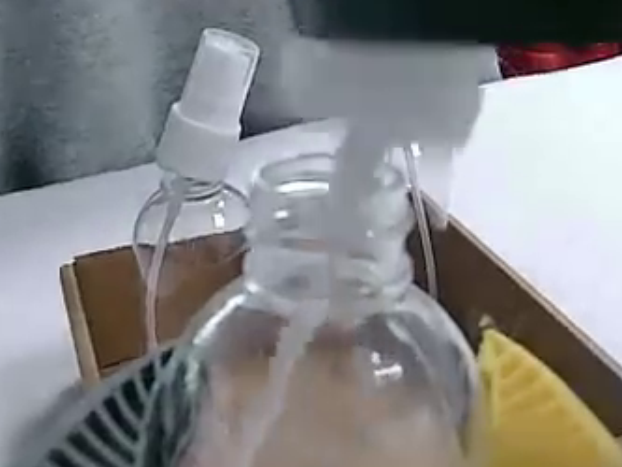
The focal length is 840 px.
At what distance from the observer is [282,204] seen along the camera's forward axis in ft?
0.301

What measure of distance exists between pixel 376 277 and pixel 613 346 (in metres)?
0.269

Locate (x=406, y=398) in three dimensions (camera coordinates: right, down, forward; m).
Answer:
(0.011, 0.019, 0.098)

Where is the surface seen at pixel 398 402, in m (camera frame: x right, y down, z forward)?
(0.010, 0.019, 0.098)

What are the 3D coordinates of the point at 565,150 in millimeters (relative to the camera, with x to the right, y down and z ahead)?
(145, -47, 480)

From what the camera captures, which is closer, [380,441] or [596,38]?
[596,38]

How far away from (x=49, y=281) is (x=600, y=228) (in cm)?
26.1

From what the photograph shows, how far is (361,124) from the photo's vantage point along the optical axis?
8.5 cm

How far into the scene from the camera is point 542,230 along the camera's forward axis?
411 millimetres

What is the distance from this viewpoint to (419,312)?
10.4cm

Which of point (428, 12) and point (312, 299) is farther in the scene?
point (312, 299)

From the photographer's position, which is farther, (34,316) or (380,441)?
(34,316)

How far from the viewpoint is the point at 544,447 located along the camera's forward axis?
99 millimetres

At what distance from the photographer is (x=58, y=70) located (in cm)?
43.9

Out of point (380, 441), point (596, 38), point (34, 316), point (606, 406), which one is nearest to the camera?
point (596, 38)

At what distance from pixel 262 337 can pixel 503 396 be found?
0.033 metres

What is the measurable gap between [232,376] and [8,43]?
374 millimetres

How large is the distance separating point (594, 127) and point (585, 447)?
43.8 cm

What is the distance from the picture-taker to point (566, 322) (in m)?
0.285

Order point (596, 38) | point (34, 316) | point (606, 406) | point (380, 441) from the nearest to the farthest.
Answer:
point (596, 38), point (380, 441), point (606, 406), point (34, 316)

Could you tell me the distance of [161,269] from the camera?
276 mm

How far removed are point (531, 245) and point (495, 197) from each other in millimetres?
46

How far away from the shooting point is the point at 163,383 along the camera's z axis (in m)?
0.108
